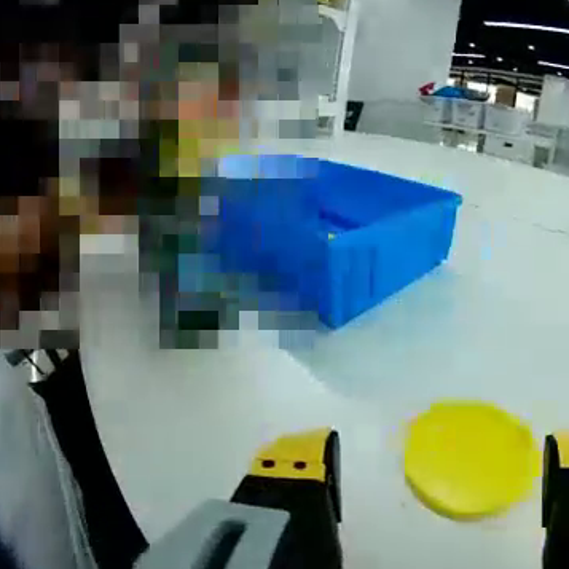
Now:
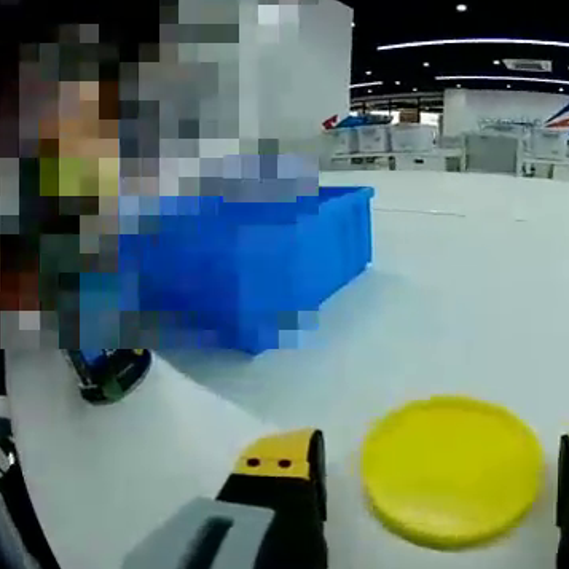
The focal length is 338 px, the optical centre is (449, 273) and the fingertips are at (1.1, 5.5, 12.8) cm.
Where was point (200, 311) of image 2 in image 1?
[287, 281]
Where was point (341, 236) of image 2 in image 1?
[425, 238]
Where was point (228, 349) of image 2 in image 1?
[310, 319]
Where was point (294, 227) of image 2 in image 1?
[383, 229]
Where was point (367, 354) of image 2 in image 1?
[428, 349]
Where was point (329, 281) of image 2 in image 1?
[406, 274]
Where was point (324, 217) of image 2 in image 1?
[412, 219]
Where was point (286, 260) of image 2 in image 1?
[372, 255]
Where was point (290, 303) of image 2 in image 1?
[370, 290]
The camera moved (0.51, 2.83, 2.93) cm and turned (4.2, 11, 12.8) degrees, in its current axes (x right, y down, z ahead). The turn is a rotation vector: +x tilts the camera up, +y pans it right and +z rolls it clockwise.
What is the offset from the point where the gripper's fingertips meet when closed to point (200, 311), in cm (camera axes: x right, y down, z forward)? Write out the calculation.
In image 1: (287, 281)
Lens distortion: too large to triangulate
Depth ≈ 17.8 cm
Right of the camera ≈ -16.6 cm
Down from the camera ≈ 2.5 cm
Offset = (right, down, depth) − fingertips = (-16.6, 2.5, 17.8) − (1.1, 5.5, 12.8) = (-17.7, -3.0, 5.0) cm
Between the fingers? no
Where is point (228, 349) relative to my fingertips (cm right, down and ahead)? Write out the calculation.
In image 1: (310, 319)
Lens distortion: too large to triangulate
Depth ≈ 18.0 cm
Right of the camera ≈ -14.3 cm
Down from the camera ≈ 4.9 cm
Offset = (right, down, depth) − fingertips = (-14.3, 4.9, 18.0) − (1.1, 5.5, 12.8) = (-15.4, -0.6, 5.2) cm
Between the fingers? no
